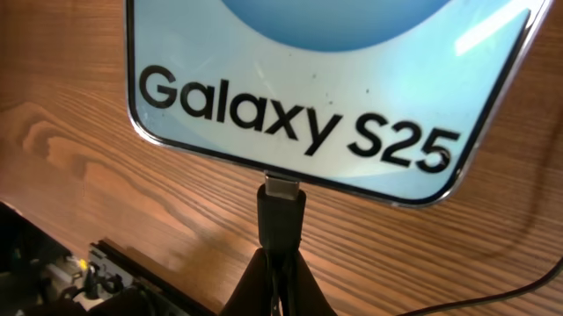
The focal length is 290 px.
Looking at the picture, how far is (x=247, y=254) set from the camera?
33.3cm

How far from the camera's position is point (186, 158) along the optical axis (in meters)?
0.37

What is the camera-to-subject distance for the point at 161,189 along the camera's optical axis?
1.290 feet

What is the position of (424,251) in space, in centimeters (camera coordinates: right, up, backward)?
(12.6, -8.2, -24.6)

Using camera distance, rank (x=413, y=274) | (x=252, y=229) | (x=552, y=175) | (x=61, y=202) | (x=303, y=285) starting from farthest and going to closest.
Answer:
(x=61, y=202)
(x=252, y=229)
(x=413, y=274)
(x=552, y=175)
(x=303, y=285)

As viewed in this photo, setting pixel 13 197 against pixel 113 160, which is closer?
pixel 113 160

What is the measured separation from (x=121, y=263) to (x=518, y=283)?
468mm

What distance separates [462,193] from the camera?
0.23m

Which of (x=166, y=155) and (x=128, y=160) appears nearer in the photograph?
(x=166, y=155)

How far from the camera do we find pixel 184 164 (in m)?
0.37

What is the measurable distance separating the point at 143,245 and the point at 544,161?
18.19 inches

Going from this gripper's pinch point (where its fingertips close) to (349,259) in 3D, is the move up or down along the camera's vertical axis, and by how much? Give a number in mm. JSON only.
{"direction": "down", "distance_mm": 65}

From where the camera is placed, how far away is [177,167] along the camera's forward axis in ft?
1.24

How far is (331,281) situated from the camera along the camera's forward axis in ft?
0.94

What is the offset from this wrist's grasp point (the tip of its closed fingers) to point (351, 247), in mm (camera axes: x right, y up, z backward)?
(71, -53, -181)

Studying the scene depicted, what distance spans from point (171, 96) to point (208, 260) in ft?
1.12

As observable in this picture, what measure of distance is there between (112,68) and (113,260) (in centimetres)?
29.1

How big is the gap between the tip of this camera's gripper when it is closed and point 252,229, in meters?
0.24

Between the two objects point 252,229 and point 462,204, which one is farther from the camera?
point 252,229

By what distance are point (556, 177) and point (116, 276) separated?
508 mm

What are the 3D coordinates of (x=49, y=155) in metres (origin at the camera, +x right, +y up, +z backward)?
(-0.427, 0.003, -0.527)

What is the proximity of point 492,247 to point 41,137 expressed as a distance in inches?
27.64

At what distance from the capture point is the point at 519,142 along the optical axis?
21.3 centimetres

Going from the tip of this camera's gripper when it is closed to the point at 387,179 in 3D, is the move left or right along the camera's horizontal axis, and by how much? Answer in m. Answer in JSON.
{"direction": "right", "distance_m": 0.022}

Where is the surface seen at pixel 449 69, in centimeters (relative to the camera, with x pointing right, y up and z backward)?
(2.9, 1.5, -4.9)

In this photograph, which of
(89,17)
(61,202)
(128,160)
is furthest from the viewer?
(61,202)

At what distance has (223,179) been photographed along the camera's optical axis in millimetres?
343
